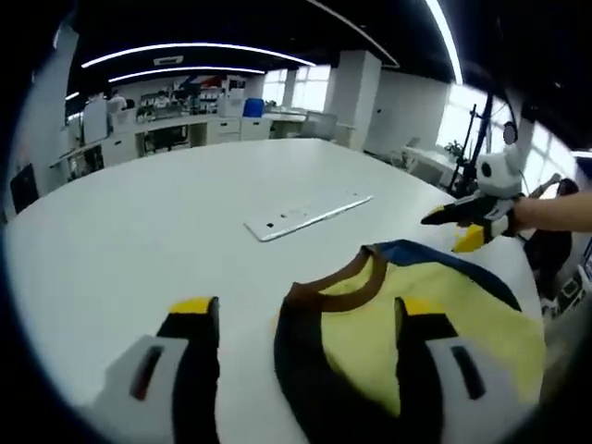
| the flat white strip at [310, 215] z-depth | 34 centimeters |
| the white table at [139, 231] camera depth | 22 centimeters |
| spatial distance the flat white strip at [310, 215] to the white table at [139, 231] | 30 centimeters |
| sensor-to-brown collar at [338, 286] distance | 20 centimeters |
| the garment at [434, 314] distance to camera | 8 centimeters |
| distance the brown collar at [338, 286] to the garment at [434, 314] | 14 centimeters |
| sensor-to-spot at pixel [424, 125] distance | 371 centimeters |
